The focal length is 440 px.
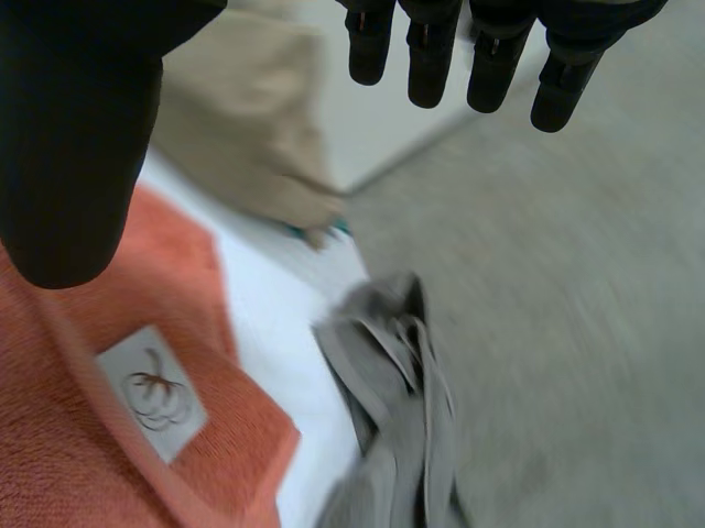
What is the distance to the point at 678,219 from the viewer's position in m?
0.589

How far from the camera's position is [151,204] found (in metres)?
0.297

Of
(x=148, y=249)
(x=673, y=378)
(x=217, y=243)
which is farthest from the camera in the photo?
(x=673, y=378)

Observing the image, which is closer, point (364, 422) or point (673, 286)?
point (364, 422)

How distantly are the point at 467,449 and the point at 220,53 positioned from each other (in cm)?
56.6

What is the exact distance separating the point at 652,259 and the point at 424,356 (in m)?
0.375

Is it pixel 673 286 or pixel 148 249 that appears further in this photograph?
pixel 673 286

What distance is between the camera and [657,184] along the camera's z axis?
62.1 cm

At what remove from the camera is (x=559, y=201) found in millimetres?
683

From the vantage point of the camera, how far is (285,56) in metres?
0.436

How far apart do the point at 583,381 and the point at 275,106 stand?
0.508 meters

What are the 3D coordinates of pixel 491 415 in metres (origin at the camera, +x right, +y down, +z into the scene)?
(0.198, 0.215, 0.598)

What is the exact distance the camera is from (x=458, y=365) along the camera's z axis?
65.0cm

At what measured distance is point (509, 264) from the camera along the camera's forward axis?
0.680m

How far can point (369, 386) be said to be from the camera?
1.328ft

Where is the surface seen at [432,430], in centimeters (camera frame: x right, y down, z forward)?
(7.6, 15.5, 39.3)

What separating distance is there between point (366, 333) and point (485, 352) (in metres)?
0.269

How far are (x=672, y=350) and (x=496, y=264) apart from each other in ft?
0.828

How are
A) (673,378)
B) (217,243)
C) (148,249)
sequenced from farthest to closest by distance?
(673,378)
(217,243)
(148,249)

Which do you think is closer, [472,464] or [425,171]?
[472,464]

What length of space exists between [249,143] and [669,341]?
0.554 m

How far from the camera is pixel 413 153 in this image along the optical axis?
0.876 m

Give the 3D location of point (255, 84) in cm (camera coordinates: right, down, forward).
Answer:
(-8.9, -16.7, 41.0)
